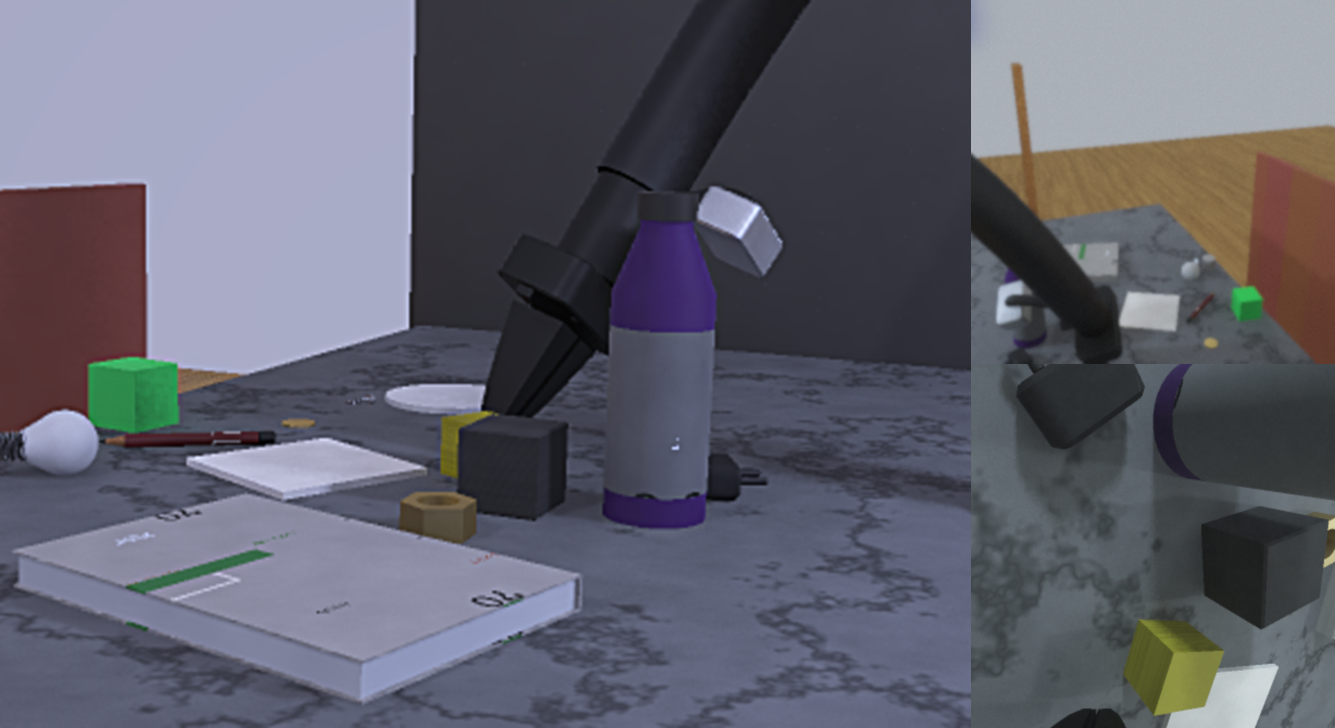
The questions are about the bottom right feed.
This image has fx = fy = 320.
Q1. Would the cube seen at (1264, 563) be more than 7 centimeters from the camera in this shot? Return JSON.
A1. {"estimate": true}

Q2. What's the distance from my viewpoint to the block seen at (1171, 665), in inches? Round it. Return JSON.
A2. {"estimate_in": 5}

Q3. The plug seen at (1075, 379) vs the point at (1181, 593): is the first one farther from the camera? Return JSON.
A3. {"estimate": false}

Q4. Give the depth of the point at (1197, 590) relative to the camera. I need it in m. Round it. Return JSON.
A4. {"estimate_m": 0.18}

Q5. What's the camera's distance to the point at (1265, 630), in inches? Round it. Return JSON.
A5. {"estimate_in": 9}

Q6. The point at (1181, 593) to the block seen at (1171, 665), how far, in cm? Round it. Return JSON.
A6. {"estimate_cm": 4}

